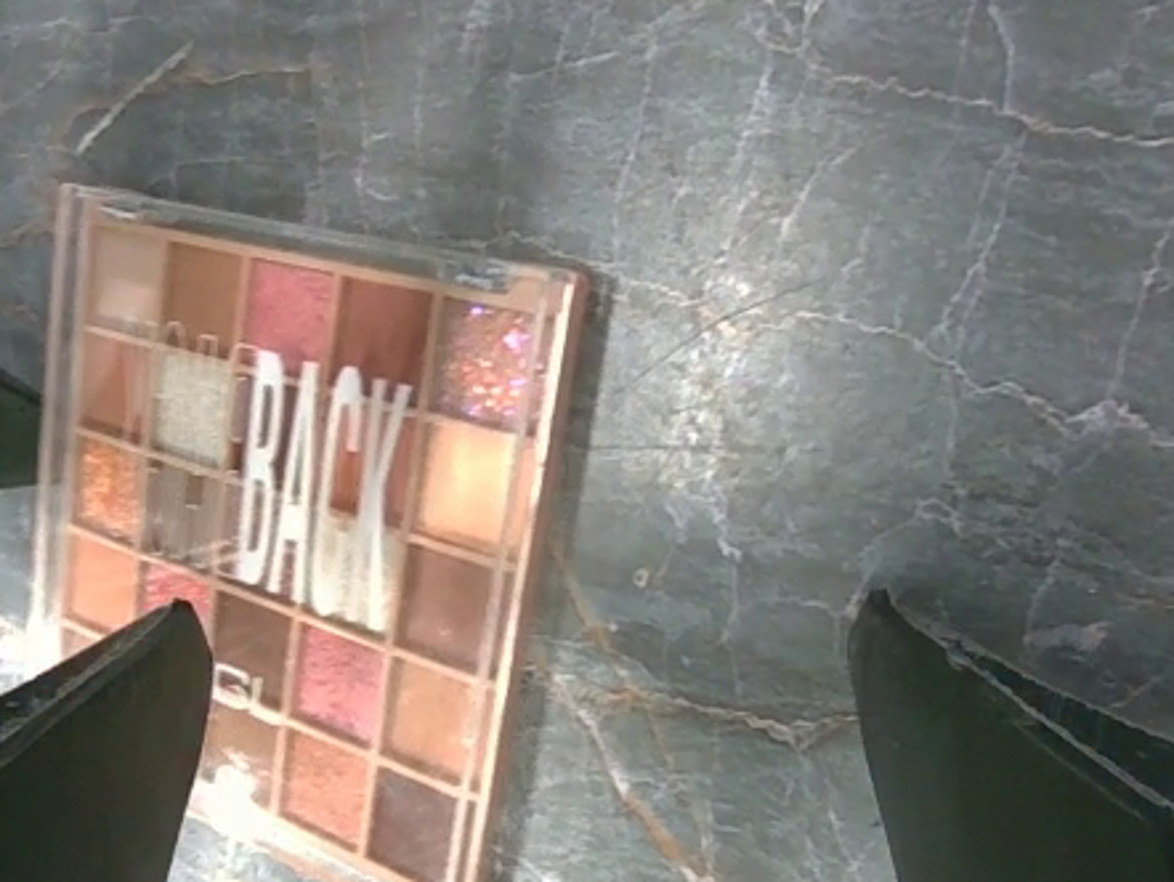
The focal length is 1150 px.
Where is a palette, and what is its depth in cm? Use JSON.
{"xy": [309, 378], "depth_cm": 19.2}
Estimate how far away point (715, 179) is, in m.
0.157
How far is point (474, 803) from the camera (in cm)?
18.9
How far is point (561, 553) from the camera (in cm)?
17.5
